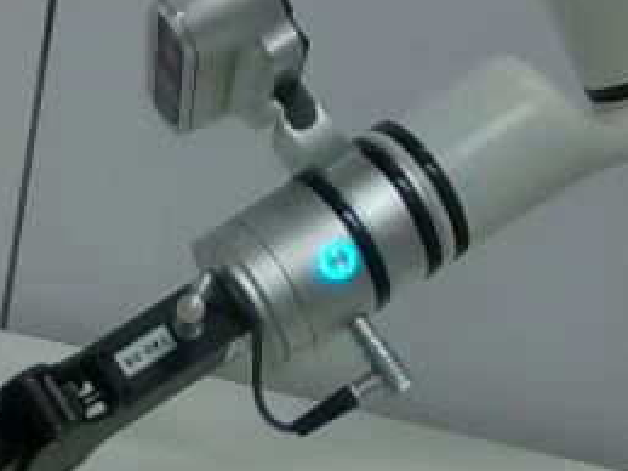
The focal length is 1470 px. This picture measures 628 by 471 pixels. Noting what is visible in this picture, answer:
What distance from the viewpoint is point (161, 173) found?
86.5 centimetres

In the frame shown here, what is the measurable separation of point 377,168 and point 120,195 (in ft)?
1.193

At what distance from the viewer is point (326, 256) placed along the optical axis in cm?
51.6

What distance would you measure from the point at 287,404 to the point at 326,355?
0.049m

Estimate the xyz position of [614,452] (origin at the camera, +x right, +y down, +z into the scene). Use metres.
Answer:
(0.174, 0.128, 0.887)

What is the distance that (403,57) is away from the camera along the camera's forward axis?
2.789 ft

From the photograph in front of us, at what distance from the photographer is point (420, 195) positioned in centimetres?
52.4

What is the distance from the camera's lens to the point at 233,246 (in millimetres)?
516

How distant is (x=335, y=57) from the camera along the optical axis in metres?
0.850

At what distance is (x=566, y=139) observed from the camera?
54.2cm

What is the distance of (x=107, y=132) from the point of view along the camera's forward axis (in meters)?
0.861

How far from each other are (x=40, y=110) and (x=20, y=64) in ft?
0.093

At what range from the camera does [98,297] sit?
2.886ft

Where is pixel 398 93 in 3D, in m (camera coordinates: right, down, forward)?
(0.046, -0.079, 0.854)

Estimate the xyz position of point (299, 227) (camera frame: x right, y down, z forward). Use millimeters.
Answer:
(-5, -3, 519)
